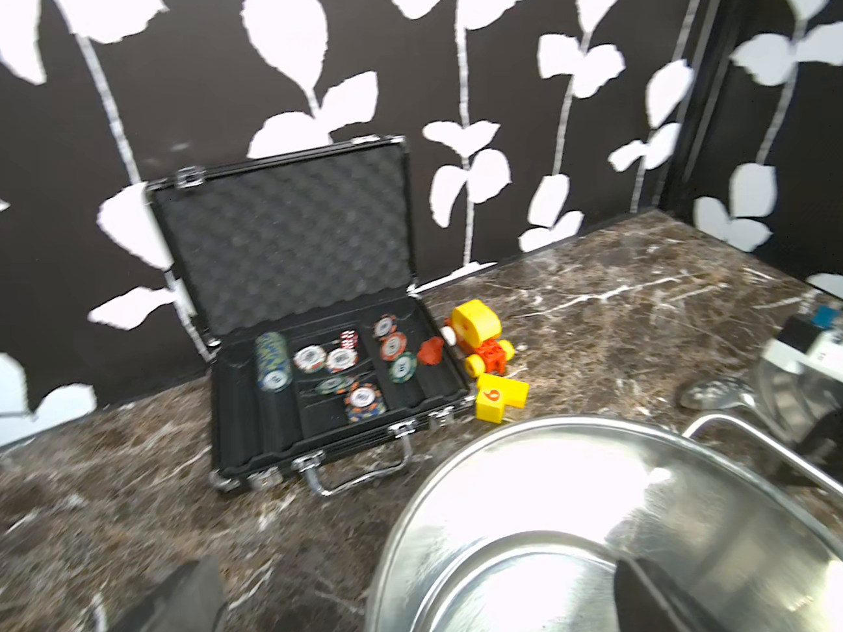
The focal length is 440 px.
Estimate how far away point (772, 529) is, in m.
0.253
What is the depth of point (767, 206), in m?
0.757
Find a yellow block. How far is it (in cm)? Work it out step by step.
Position in the image: (515, 388)
Edge pixels: (478, 384), (528, 396)
Span in the image = √((528 − 478)² + (396 − 384)²) = 51 px
Real span ≈ 6.0 cm
Depth = focal length × real span ÷ span in the image = 440 × 6.0 ÷ 51 = 51.8 cm
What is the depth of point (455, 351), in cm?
59.2
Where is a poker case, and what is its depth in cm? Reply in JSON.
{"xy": [285, 232], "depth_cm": 54.3}
